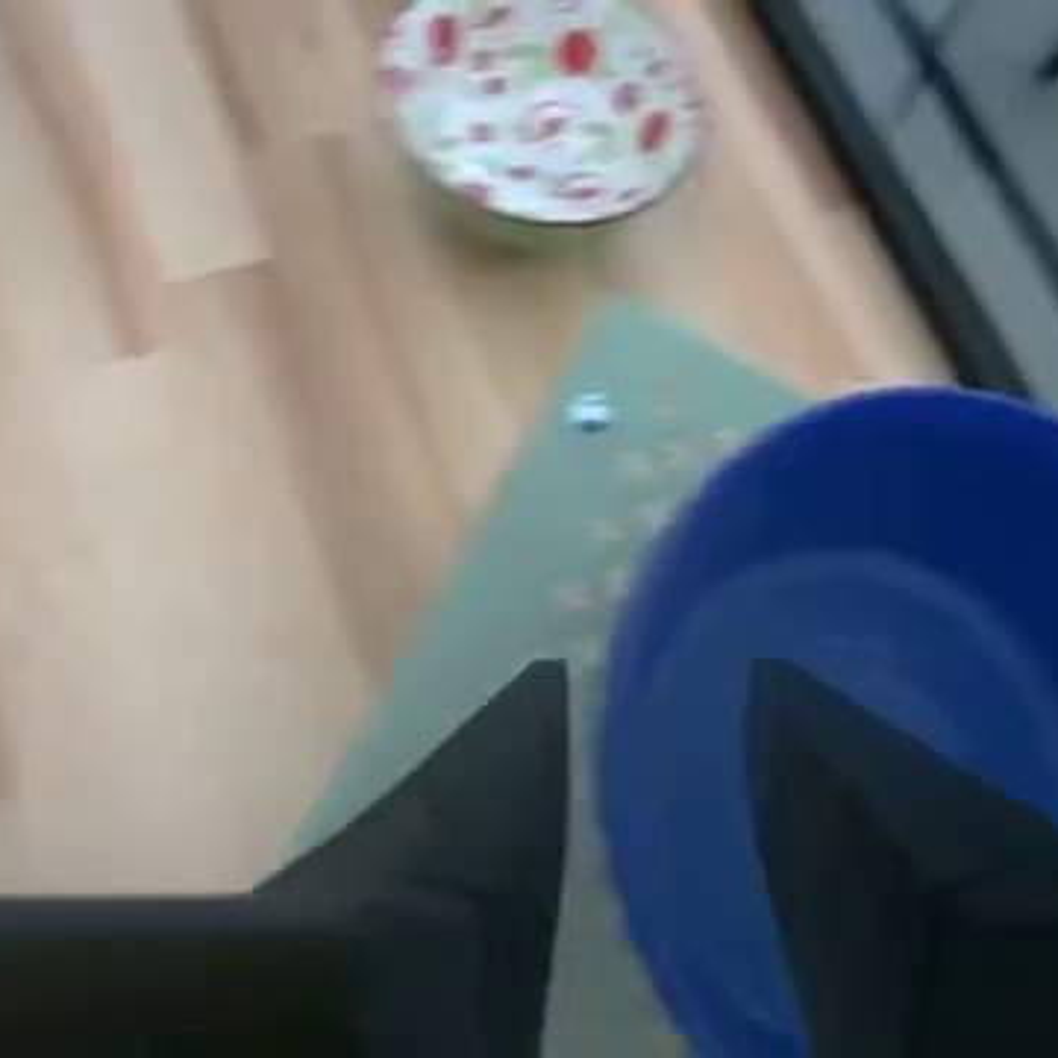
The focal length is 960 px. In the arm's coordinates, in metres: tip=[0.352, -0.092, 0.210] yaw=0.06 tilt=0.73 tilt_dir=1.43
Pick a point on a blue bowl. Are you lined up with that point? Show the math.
Blue bowl: at (980, 677)
Spot straight below the gripper: (484, 822)
Gap right in the image ≈ 0.086 m
Gap up in the image ≈ 0.019 m
Image right, in the arm's axes = (cos(yaw), sin(yaw)) = (cos(0.06), sin(0.06)) = (0.998, 0.060)
Image up, in the arm's axes = (-sin(yaw), cos(yaw)) = (-0.060, 0.998)
Move = gap right × image right + gap up × image up = 0.086 × (0.998, 0.060) + 0.019 × (-0.060, 0.998) = (0.085, 0.024) m
Target = tip + move = (0.352, -0.092) + (0.085, 0.024) = (0.437, -0.068) m
Distance to move = √(0.085² + 0.024²) = 0.088 m
Lined up (within 0.02 m)? 0.088 ≥ 0.02, so no
